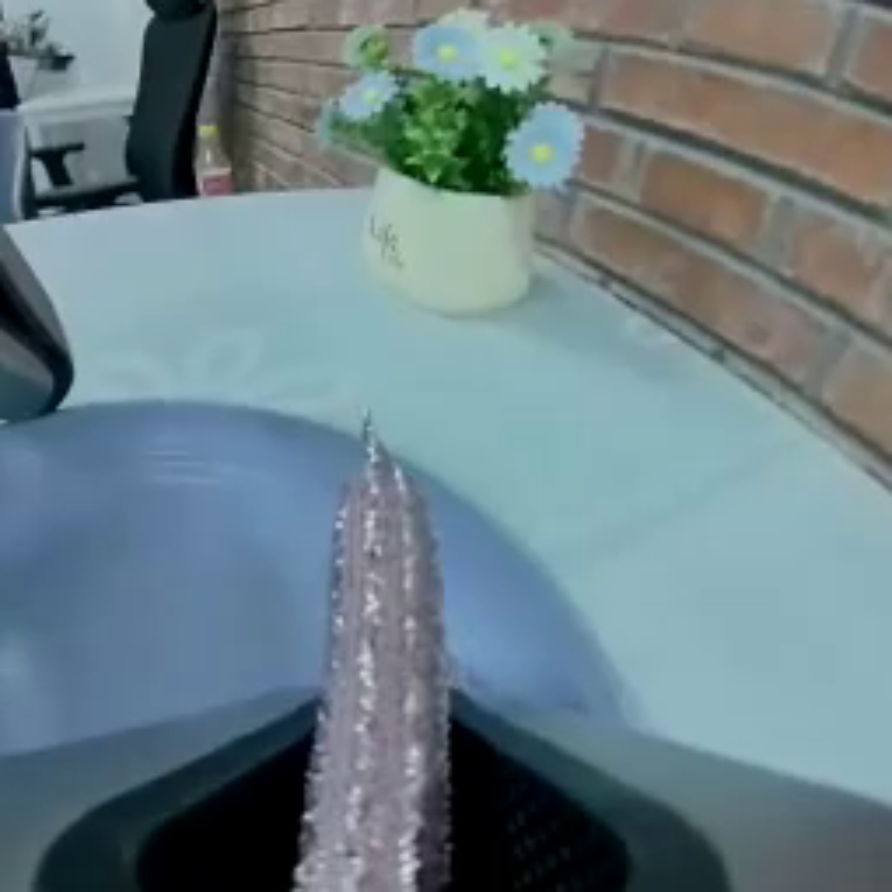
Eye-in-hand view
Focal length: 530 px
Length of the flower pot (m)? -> Maybe 0.111 m.
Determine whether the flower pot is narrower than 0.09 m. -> yes
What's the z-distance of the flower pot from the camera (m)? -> Estimated at 0.311 m.
